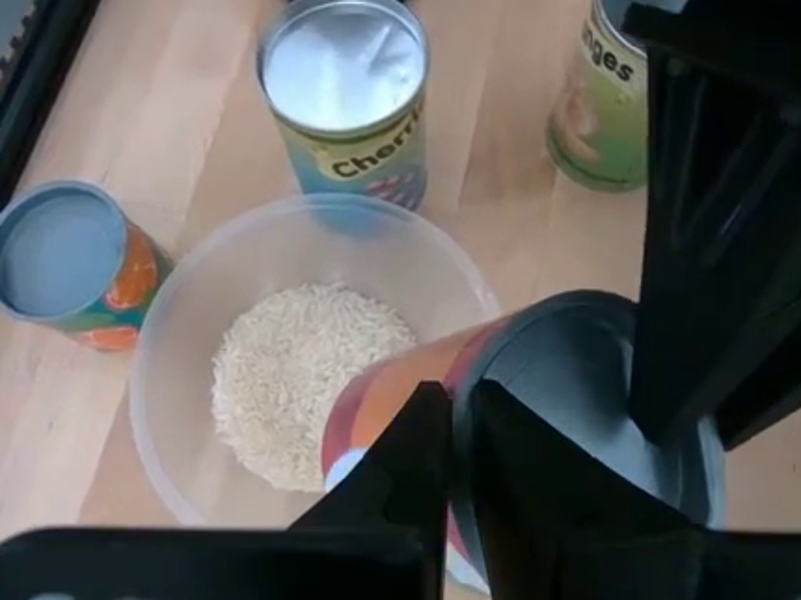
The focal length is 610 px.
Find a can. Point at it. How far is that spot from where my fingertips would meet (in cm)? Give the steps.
Where the fingertips would meet: pixel (454, 404), depth: about 11.0 cm
Can: pixel (341, 51), depth: about 23.5 cm
Ahead = object depth - fingertip depth = 23.5 - 11.0 = 12.5 cm
Right of the fingertips: about -3.2 cm
Down from the fingertips: about -11.6 cm
Distance = sqrt(ahead^2 + right^2 + down^2) = sqrt(12.5^2 + (-3.2)^2 + (-11.6)^2) = 17.4 cm
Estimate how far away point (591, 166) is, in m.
0.305
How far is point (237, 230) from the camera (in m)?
0.297
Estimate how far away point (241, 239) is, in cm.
29.9
